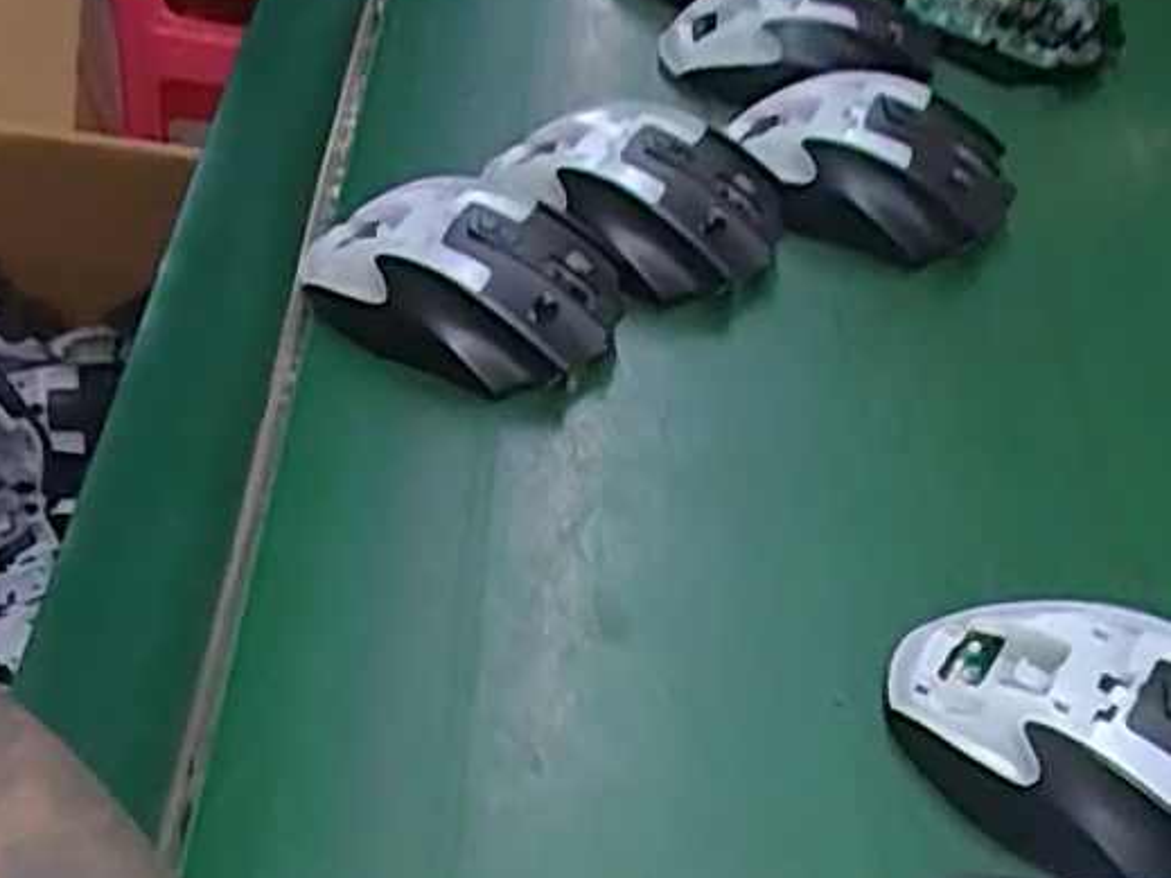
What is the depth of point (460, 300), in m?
0.42
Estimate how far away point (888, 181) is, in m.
0.47
